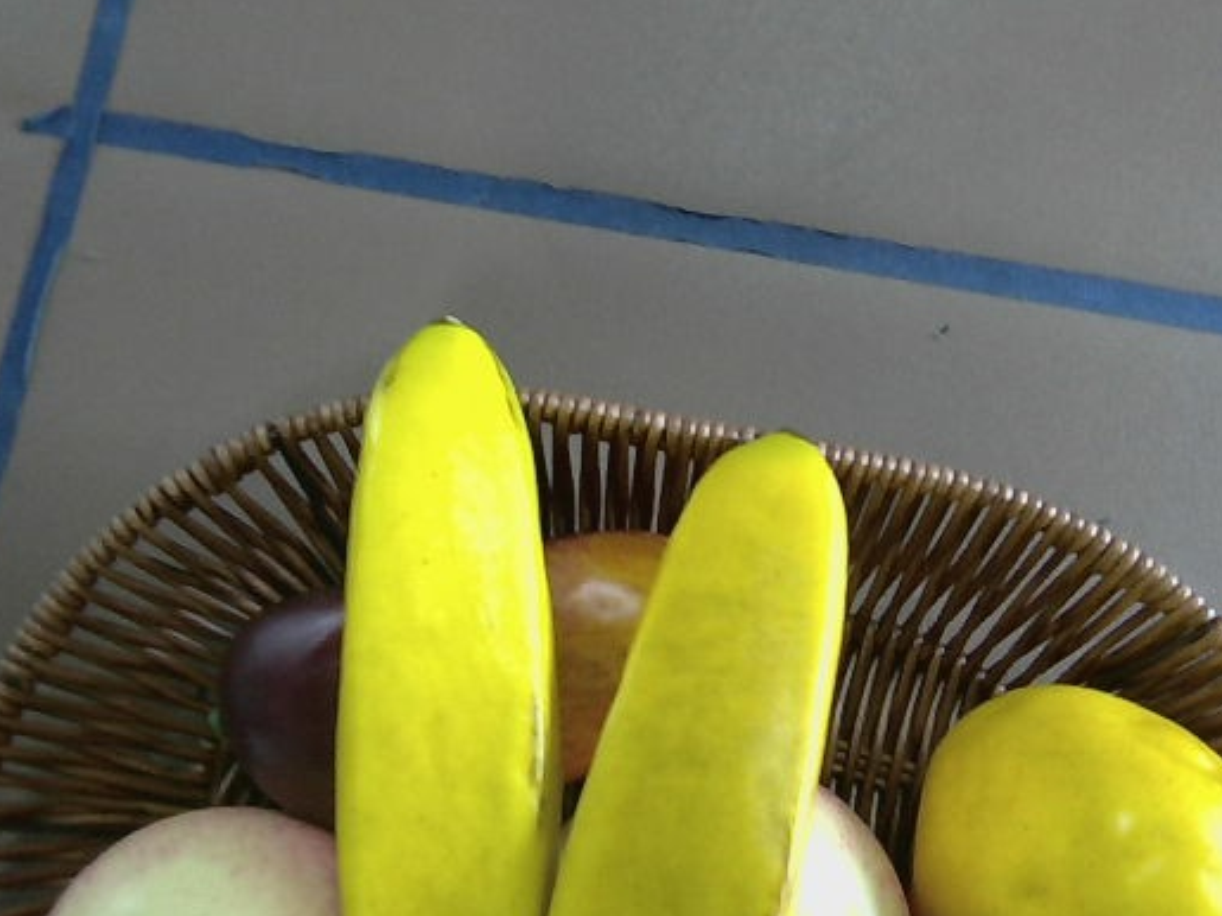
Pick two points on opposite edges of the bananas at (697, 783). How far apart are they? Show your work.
Physical size: about 3.7 cm
Opposite edges: (591, 762), (812, 807)
Size in the image = sqrt((812 - 591)^2 + (807 - 762)^2) = 226 px
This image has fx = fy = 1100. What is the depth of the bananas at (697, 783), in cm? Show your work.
Depth = focal length * physical size / size in the image = 1100 * 3.7 / 226 = 18.0 cm
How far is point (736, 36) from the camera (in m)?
0.301
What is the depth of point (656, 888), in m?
0.172
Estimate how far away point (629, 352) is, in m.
0.292
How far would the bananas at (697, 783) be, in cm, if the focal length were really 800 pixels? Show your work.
Depth = focal length * physical size / size in the image = 800 * 3.7 / 226 = 13.1 cm
